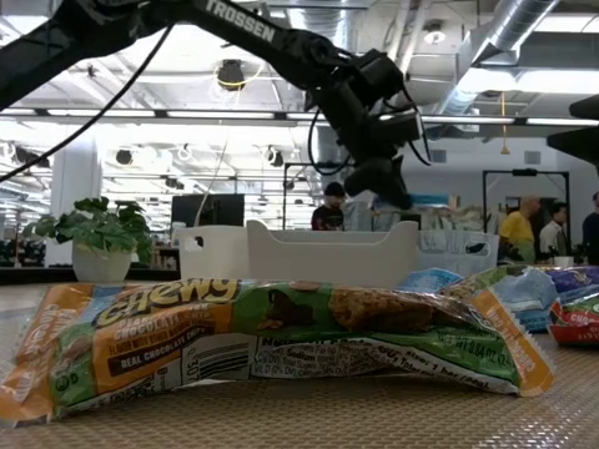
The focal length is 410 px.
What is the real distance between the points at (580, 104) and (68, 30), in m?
0.520
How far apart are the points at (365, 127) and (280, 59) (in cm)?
14.7
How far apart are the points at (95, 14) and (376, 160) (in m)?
0.357
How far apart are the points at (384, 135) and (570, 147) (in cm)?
23.3
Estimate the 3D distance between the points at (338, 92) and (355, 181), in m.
0.130
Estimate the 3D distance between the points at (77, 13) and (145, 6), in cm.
10.7
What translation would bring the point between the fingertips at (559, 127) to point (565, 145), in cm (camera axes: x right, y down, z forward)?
1.7, 1.3, 2.0
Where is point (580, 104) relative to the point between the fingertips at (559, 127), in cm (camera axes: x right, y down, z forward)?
0.3, -1.4, -2.8
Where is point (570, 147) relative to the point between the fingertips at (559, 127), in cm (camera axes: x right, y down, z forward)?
2.2, 1.5, 1.9
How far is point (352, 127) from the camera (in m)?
0.572
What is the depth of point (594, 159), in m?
0.406
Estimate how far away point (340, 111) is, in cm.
56.8
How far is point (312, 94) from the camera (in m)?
0.560
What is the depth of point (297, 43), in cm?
53.9
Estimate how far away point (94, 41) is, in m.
0.459
